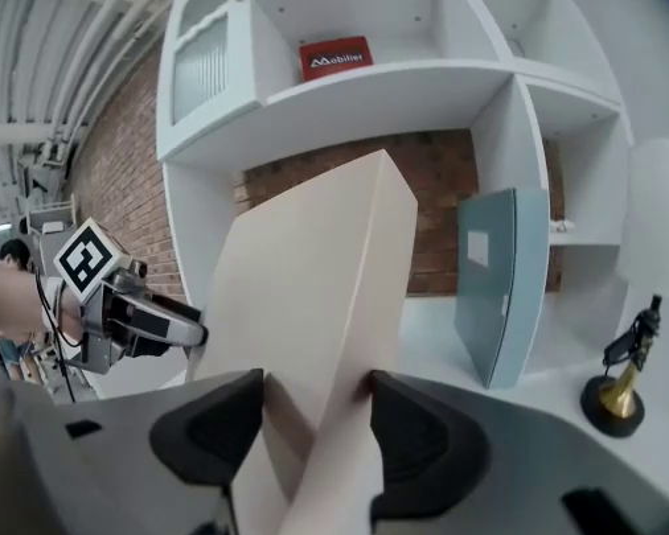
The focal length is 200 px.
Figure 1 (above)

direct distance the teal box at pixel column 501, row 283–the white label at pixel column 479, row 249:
100 millimetres
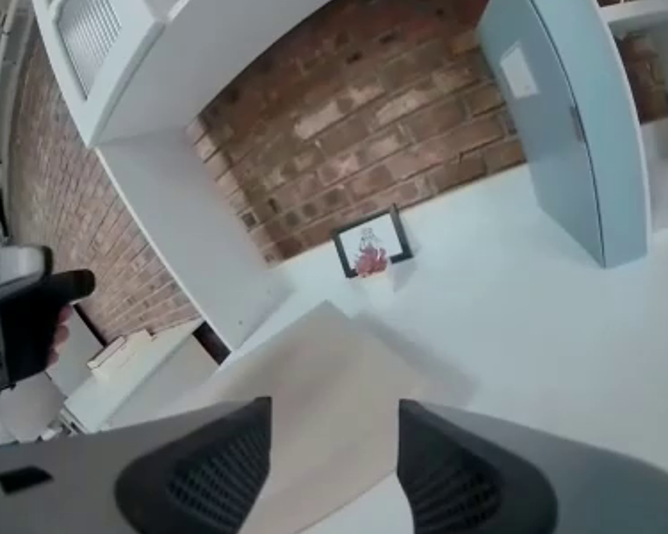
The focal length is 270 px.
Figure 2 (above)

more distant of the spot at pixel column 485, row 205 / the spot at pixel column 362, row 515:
the spot at pixel column 485, row 205
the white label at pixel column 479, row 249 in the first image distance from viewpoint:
338 millimetres
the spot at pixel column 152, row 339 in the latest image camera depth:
1284 millimetres
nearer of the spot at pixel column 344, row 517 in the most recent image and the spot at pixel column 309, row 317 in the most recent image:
the spot at pixel column 344, row 517 in the most recent image
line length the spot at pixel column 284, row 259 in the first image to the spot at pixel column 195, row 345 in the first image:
144 millimetres
